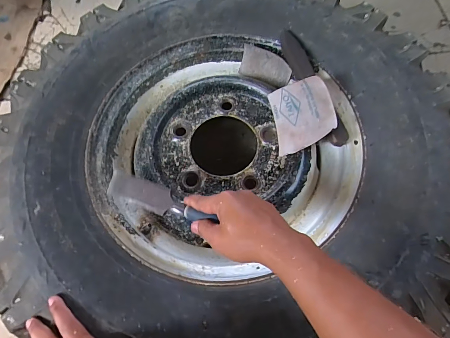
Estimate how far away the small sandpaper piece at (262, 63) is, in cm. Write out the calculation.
Endpoints: (242, 57), (291, 74)
Actual span ~ 10.0 cm
Span in the image = sqrt((291 - 242)**2 + (74 - 57)**2) = 52 px
Focal length ~ 310 px
Depth = focal length * actual span / span in the image = 310 * 10.0 / 52 = 59.6 cm
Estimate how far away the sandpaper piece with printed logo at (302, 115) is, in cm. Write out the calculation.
Endpoints: (275, 125), (333, 104)
Actual span ~ 10.0 cm
Span in the image = sqrt((333 - 275)**2 + (125 - 104)**2) = 62 px
Depth = focal length * actual span / span in the image = 310 * 10.0 / 62 = 50.0 cm
